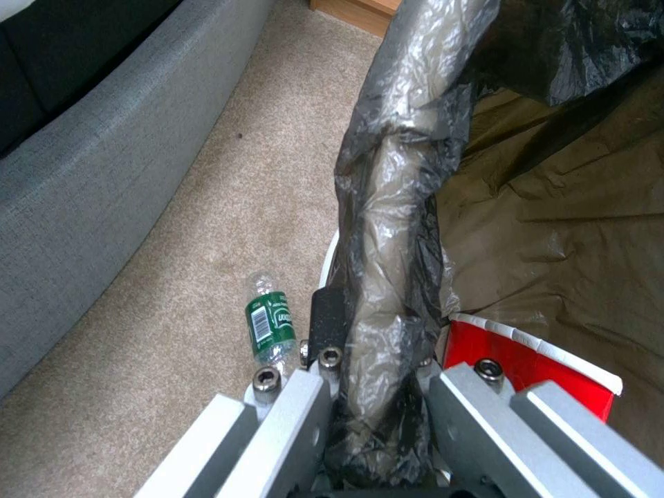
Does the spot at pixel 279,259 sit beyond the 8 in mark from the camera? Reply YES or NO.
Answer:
YES.
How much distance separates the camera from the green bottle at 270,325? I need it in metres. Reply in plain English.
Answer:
Along the camera's viewing axis, the green bottle at 270,325 is 0.426 m out.
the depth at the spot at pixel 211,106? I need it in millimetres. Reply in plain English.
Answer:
The camera is separated from the spot at pixel 211,106 by 592 mm.
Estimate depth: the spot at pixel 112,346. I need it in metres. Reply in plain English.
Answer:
Looking through the camera, the spot at pixel 112,346 is about 0.427 m away.
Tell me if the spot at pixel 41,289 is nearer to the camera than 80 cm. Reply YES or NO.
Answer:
YES.
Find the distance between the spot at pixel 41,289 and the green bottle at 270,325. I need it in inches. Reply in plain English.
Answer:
A straight line from the spot at pixel 41,289 to the green bottle at 270,325 would be 9.8 in long.
